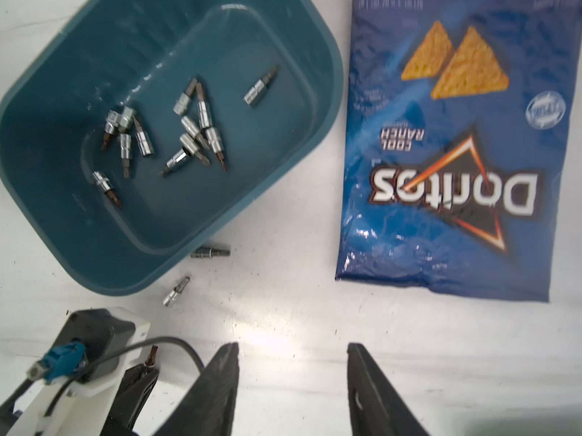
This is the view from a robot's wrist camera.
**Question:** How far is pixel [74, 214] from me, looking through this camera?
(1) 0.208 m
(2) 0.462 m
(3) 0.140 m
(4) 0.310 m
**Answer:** 1

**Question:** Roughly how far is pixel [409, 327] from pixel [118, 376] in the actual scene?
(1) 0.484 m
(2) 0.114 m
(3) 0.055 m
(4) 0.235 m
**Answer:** 4

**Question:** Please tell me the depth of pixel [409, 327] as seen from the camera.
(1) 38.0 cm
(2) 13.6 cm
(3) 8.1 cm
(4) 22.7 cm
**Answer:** 4

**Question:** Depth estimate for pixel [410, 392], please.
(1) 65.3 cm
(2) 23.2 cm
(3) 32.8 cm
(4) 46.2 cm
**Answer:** 2

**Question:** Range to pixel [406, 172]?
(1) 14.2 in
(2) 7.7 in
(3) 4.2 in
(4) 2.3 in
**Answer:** 2

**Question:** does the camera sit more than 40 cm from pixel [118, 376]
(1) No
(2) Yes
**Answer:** 1

